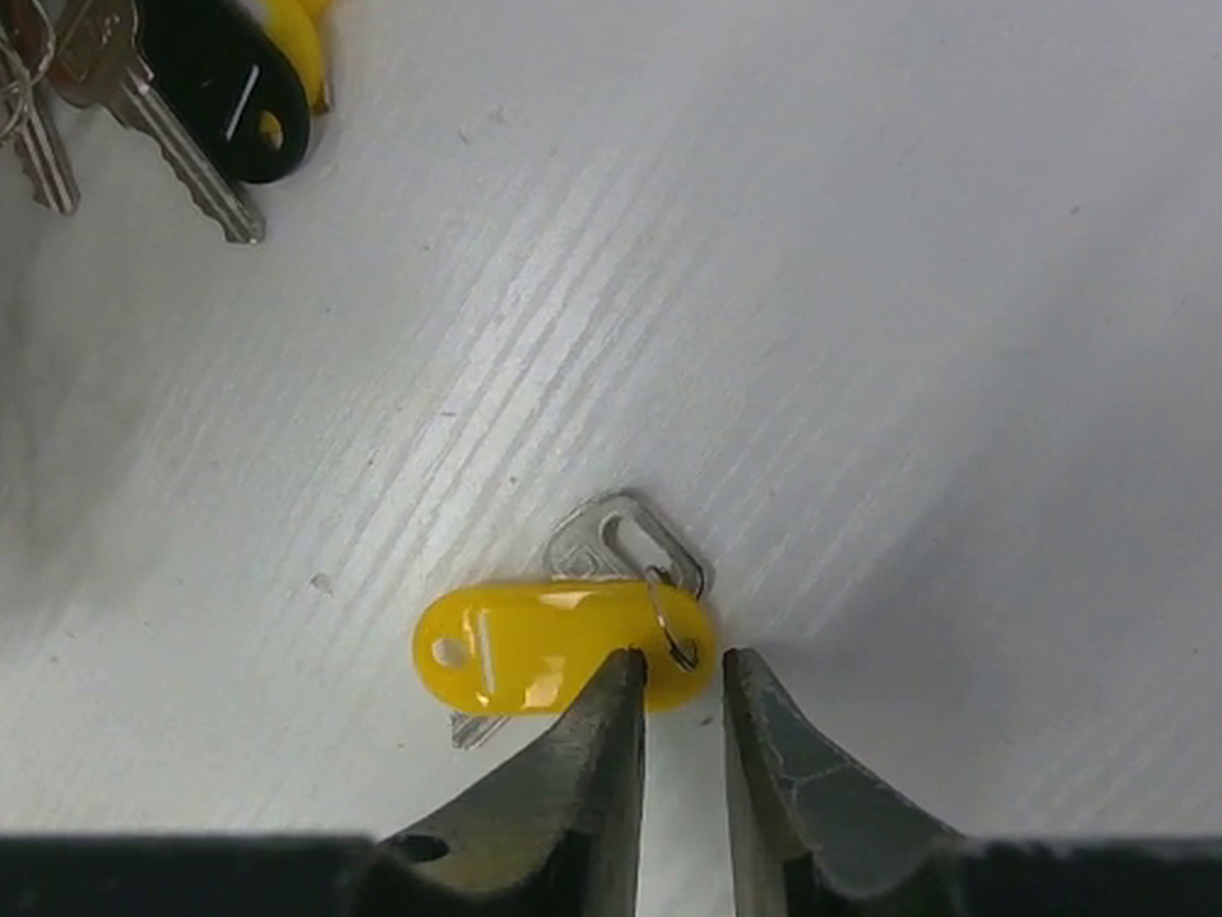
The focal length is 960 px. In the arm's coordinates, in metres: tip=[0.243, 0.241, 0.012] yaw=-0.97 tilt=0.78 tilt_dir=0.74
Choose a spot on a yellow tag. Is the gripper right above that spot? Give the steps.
Yellow tag: pixel (497, 646)
Spot straight below the gripper: (685, 664)
Gap right in the picture: about -0.030 m
Gap up in the picture: about 0.002 m
Picture right, in the arm's axes = (cos(yaw), sin(yaw)) = (cos(-0.97), sin(-0.97)) = (0.565, -0.825)
Picture up, in the arm's axes = (-sin(yaw), cos(yaw)) = (0.825, 0.565)
Move = gap right * picture right + gap up * picture up = -0.030 * (0.565, -0.825) + 0.002 * (0.825, 0.565) = (-0.015, 0.026) m
Goal = tip + move = (0.243, 0.241) + (-0.015, 0.026) = (0.228, 0.267) m
Distance to move = sqrt((-0.015)^2 + 0.026^2) = 0.030 m
Lined up (within 0.02 m)? 0.030 >= 0.02, so no
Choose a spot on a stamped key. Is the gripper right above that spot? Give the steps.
Stamped key: pixel (96, 72)
Spot straight below the gripper: (685, 664)
Gap right in the picture: about -0.093 m
Gap up in the picture: about 0.093 m
Picture right, in the arm's axes = (cos(yaw), sin(yaw)) = (cos(-0.97), sin(-0.97)) = (0.565, -0.825)
Picture up, in the arm's axes = (-sin(yaw), cos(yaw)) = (0.825, 0.565)
Move = gap right * picture right + gap up * picture up = -0.093 * (0.565, -0.825) + 0.093 * (0.825, 0.565) = (0.024, 0.129) m
Goal = tip + move = (0.243, 0.241) + (0.024, 0.129) = (0.267, 0.370) m
Distance to move = sqrt(0.024^2 + 0.129^2) = 0.131 m
Lined up (within 0.02 m)? 0.131 >= 0.02, so no
